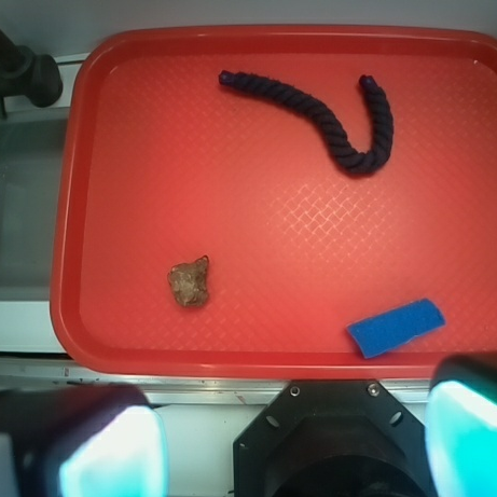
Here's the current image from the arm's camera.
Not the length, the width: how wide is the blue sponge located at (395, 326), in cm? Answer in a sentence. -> The true width of the blue sponge located at (395, 326) is 3 cm.
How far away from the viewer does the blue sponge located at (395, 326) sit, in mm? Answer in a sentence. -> The camera is separated from the blue sponge located at (395, 326) by 278 mm.
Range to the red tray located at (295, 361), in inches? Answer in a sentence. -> Along the camera's viewing axis, the red tray located at (295, 361) is 11 in out.
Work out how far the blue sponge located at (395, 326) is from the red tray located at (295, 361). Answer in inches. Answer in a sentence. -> The distance from the blue sponge located at (395, 326) to the red tray located at (295, 361) is 3 in.
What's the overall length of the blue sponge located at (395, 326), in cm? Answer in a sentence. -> Along its longest axis, the blue sponge located at (395, 326) measures 7 cm.
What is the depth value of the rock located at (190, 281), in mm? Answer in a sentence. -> In this image, the depth of the rock located at (190, 281) is roughly 259 mm.
